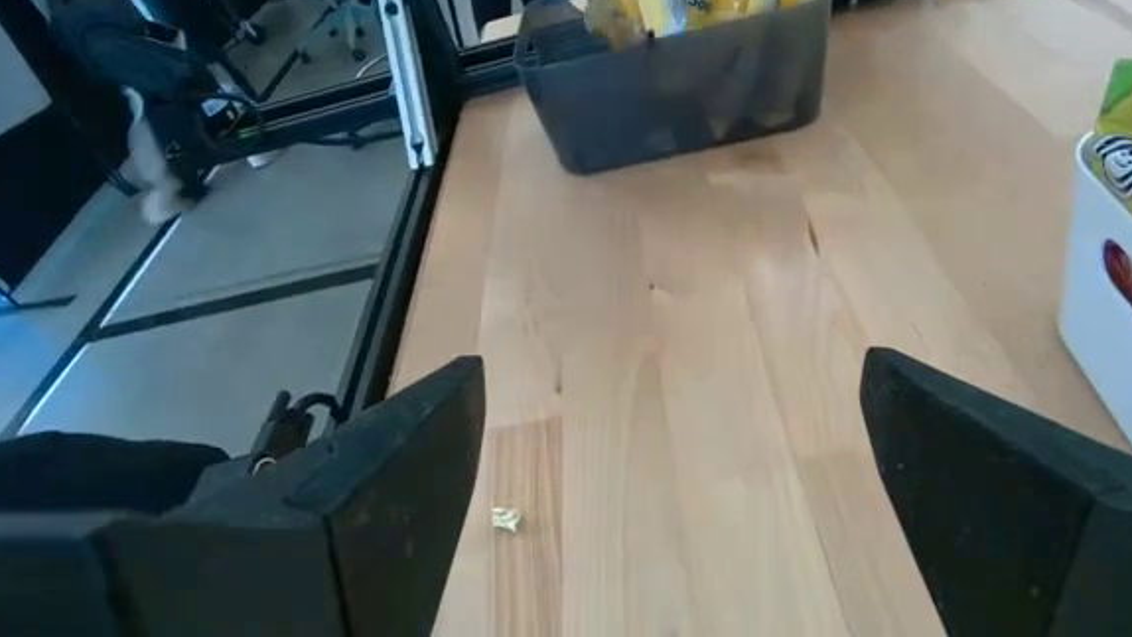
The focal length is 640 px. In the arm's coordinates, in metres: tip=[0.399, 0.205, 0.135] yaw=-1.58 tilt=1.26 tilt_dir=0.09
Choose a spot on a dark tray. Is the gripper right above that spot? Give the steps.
Dark tray: at (677, 64)
Spot straight below the gripper: below the image
Offset right in the image ≈ 0.014 m
Offset up in the image ≈ 0.312 m
Image right, in the arm's axes = (cos(yaw), sin(yaw)) = (cos(-1.58), sin(-1.58)) = (-0.009, -1.000)
Image up, in the arm's axes = (-sin(yaw), cos(yaw)) = (1.000, -0.009)
Move = offset right × image right + offset up × image up = 0.014 × (-0.009, -1.000) + 0.312 × (1.000, -0.009) = (0.312, -0.017) m
Target = tip + move = (0.399, 0.205) + (0.312, -0.017) = (0.711, 0.188) m
Length of the move = √(0.312² + (-0.017)²) = 0.312 m
Lined up (within 0.02 m)? 0.312 ≥ 0.02, so no
